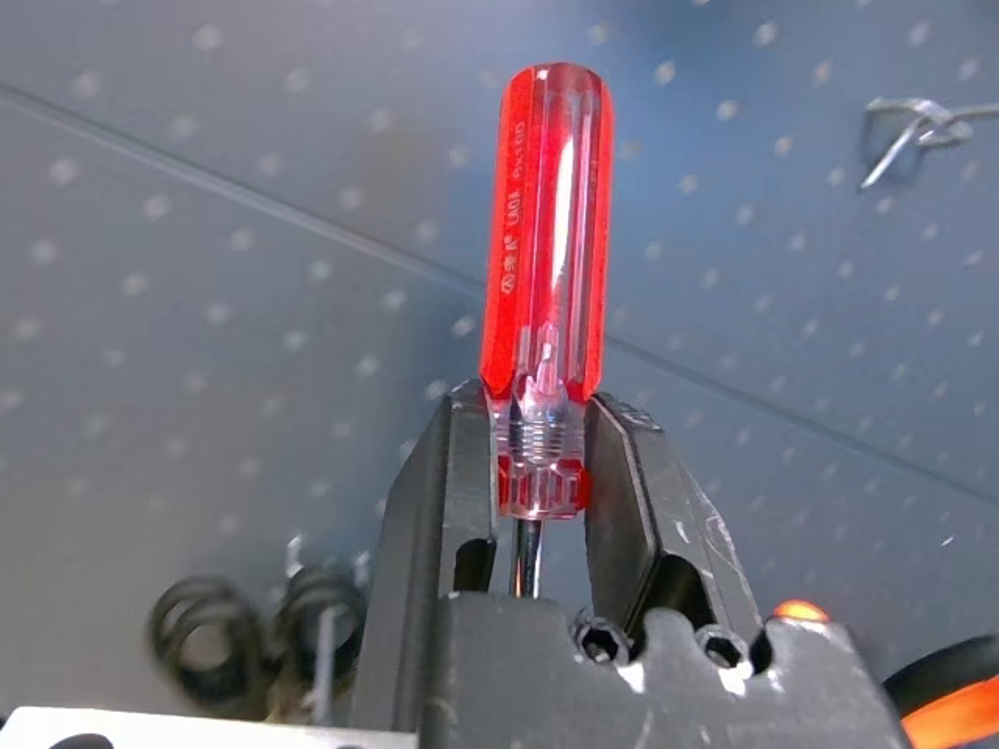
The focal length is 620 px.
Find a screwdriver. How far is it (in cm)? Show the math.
Position in the image: (547, 281)
Edge pixels: (484, 327), (603, 333)
Span in the image = √((603 − 484)² + (333 − 327)²) = 119 px
True span ≈ 2.4 cm
Distance from the camera = focal length × true span / span in the image = 620 × 2.4 / 119 = 12.5 cm
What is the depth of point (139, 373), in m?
0.19
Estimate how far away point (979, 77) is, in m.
0.21
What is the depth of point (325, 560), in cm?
22.7
